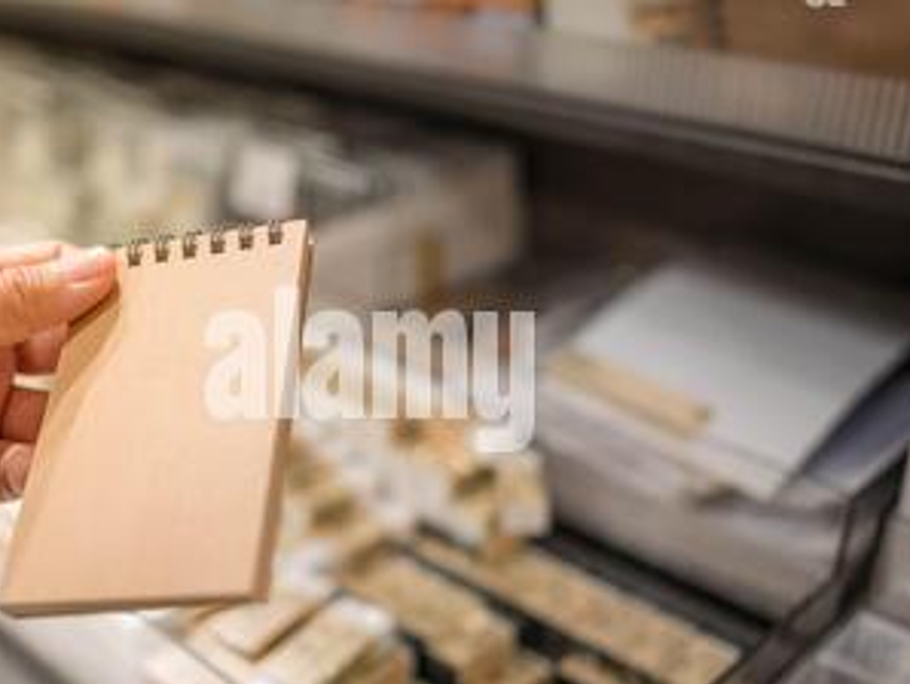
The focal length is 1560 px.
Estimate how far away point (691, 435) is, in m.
0.717
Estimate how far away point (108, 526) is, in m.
0.503
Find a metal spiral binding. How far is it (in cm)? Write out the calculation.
Pixel: (196, 242)
Endpoints: (117, 248), (282, 230)
Size in pixels = √((282 − 117)² + (248 − 230)²) = 166 px
Real size ≈ 5.9 cm
Distance from the camera = focal length × real size ÷ size in pixels = 1560 × 5.9 ÷ 166 = 55.4 cm
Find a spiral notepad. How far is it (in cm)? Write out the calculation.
Pixel: (166, 432)
Endpoints: (93, 609), (251, 227)
Size in pixels = √((251 − 93)² + (609 − 227)²) = 413 px
Real size ≈ 13.6 cm
Distance from the camera = focal length × real size ÷ size in pixels = 1560 × 13.6 ÷ 413 = 51.4 cm
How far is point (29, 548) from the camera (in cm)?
51.2
